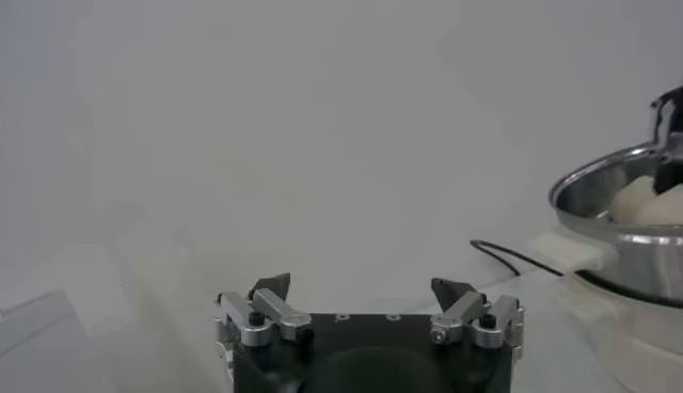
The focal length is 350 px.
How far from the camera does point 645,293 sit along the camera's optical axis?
1.021 feet

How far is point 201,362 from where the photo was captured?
2.437ft

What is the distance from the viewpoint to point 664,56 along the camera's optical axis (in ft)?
1.964

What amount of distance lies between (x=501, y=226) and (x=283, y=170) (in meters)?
0.430

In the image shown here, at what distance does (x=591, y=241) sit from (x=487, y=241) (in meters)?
0.285

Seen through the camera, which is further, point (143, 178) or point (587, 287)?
point (143, 178)

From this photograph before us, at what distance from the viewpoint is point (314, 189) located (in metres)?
0.661

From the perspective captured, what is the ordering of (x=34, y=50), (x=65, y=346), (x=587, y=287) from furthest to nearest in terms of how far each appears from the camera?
1. (x=34, y=50)
2. (x=65, y=346)
3. (x=587, y=287)

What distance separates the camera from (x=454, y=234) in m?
0.678

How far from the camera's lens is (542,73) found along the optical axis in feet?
2.010

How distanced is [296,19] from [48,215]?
1.988ft

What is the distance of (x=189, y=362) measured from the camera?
0.744 m

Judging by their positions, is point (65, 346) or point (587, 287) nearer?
point (587, 287)

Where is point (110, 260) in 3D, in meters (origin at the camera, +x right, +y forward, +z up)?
(-0.467, 0.698, -0.124)

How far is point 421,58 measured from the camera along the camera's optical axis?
61.3cm

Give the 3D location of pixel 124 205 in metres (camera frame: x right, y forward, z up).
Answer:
(-0.423, 0.672, -0.014)

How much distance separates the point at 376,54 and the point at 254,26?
0.218m

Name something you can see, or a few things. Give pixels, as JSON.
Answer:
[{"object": "bun", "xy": [639, 201]}]
